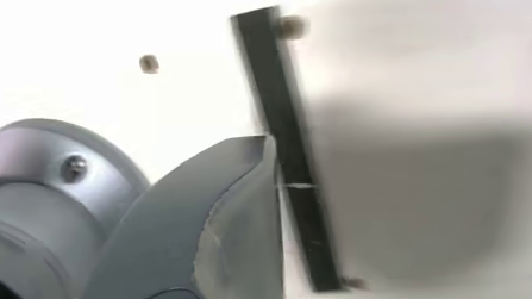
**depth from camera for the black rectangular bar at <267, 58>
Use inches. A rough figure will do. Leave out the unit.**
8

